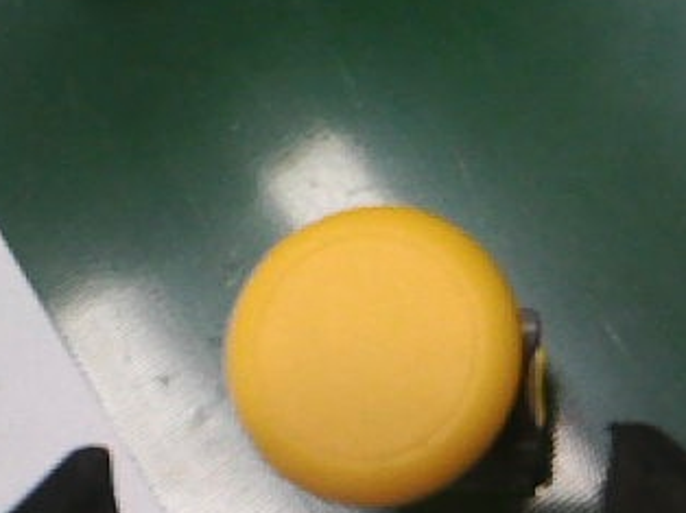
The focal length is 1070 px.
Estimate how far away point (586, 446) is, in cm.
19.7
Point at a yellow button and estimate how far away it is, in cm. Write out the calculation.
Position in the image: (374, 339)
Endpoints: (373, 208), (373, 505)
Size in the image = 505 - 208 = 297 px
True size ~ 3.6 cm
Distance = focal length * true size / size in the image = 1070 * 3.6 / 297 = 13.0 cm
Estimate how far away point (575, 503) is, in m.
0.194
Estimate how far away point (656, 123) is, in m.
0.212
